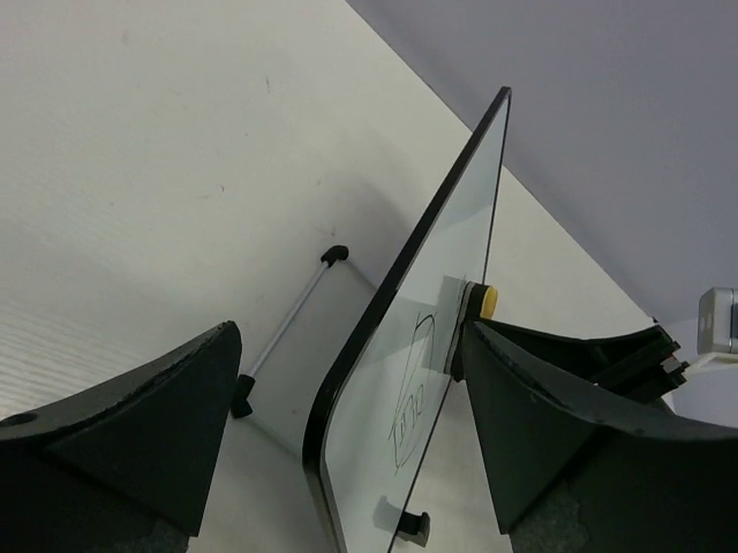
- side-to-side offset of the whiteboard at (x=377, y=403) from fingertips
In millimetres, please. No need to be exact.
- right by 9 mm
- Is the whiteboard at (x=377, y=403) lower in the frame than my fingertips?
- yes
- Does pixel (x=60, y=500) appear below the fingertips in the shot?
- yes
